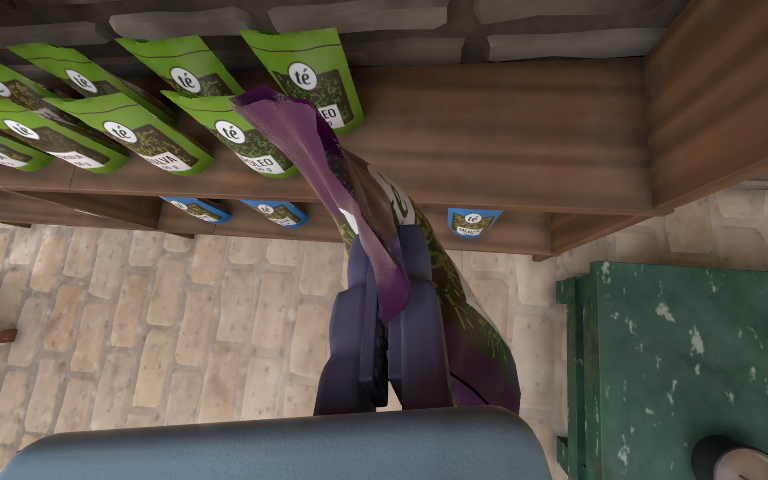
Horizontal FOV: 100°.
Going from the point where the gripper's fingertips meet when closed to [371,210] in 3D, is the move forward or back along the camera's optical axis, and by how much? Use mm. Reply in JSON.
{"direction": "back", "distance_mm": 55}

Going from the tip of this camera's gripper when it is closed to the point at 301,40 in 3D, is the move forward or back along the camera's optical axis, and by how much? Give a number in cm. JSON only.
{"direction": "forward", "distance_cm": 22.1}

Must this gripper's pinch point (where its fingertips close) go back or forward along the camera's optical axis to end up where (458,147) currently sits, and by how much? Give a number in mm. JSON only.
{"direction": "forward", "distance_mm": 335}

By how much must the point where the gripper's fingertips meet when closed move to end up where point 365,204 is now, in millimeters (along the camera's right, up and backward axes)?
(-7, 7, 64)

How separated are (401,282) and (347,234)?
7.4cm

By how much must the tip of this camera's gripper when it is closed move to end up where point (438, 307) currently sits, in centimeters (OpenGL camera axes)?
(1.1, -1.6, 3.4)

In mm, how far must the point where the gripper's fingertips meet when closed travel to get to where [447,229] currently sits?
705

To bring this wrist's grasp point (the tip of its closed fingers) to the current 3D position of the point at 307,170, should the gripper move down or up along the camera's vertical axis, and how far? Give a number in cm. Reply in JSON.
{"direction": "up", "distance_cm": 2.8}

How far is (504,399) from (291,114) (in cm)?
13.6

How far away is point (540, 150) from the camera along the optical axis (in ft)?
1.42

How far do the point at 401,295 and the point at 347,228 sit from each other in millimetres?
68

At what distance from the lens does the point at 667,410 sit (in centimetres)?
55.5

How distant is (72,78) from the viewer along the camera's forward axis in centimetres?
44.0

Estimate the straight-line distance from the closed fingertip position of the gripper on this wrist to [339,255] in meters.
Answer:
0.89

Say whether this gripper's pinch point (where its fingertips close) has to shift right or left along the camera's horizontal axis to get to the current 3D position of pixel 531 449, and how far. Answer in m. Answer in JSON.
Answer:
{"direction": "right", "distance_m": 0.018}

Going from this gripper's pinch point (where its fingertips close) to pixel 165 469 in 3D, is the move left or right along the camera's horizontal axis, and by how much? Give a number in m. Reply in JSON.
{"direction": "left", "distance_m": 0.041}

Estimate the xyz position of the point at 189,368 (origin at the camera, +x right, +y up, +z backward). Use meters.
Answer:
(-0.610, -0.403, -1.007)

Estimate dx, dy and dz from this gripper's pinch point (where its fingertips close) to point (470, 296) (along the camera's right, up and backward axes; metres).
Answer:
(0.033, -0.023, -0.017)

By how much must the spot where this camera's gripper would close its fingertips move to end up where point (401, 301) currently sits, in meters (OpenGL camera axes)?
(0.001, -0.013, 0.046)

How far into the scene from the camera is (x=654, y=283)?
1.951 ft
